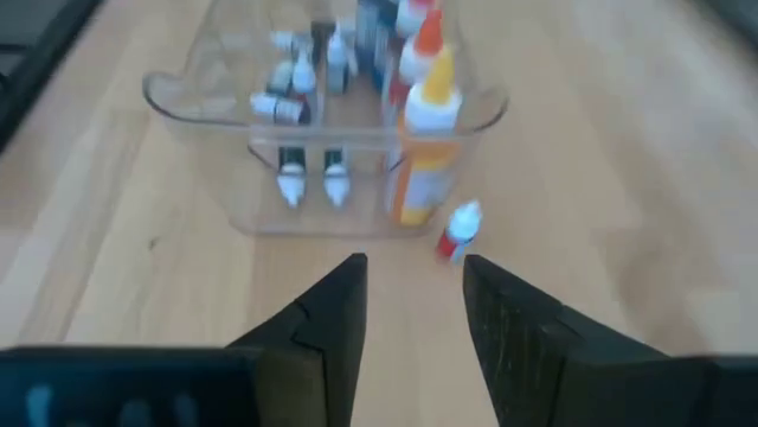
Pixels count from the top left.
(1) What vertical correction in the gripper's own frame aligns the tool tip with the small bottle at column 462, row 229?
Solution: Down 3.3 cm.
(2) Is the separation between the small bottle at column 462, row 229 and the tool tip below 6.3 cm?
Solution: No.
